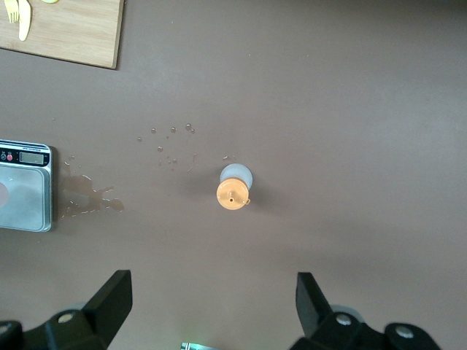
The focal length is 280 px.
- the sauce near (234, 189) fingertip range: 30 centimeters
